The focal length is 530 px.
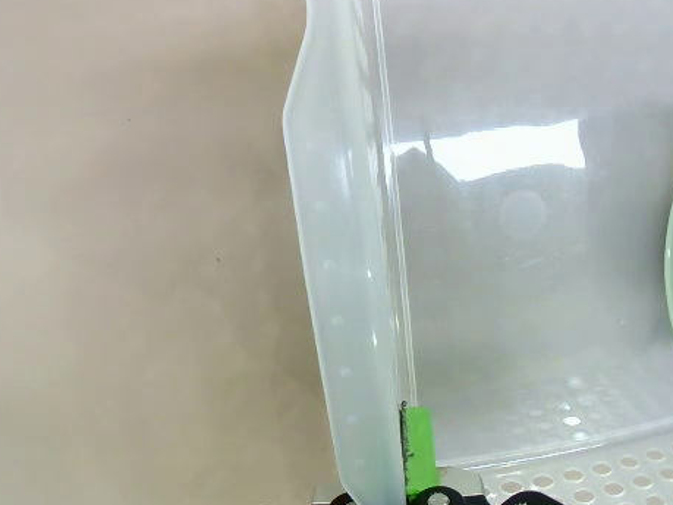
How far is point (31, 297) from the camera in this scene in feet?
0.573

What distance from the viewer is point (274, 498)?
19.3 cm

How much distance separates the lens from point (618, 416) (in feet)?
0.588

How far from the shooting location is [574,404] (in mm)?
179

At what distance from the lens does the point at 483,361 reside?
0.575ft

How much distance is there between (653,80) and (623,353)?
98 mm

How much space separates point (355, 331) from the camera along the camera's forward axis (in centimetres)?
8.7

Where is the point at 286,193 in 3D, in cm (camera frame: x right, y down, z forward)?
(-1.5, -1.8, 16.2)

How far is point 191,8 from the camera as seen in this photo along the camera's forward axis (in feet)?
0.482

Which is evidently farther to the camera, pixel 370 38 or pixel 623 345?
pixel 623 345

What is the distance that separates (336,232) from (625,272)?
5.15 inches

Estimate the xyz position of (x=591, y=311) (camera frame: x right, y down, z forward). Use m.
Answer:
(0.089, 0.020, 0.170)

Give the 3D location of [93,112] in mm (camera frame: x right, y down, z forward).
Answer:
(-79, -46, 156)

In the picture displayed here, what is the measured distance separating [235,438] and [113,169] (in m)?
0.104

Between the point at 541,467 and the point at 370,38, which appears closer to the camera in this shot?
the point at 370,38

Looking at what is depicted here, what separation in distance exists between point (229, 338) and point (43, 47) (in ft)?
0.389

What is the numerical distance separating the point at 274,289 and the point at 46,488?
150mm

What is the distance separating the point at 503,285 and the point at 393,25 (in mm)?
89

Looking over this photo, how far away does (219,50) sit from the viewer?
0.493 ft

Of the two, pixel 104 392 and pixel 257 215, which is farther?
pixel 104 392

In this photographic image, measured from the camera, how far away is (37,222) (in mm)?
167
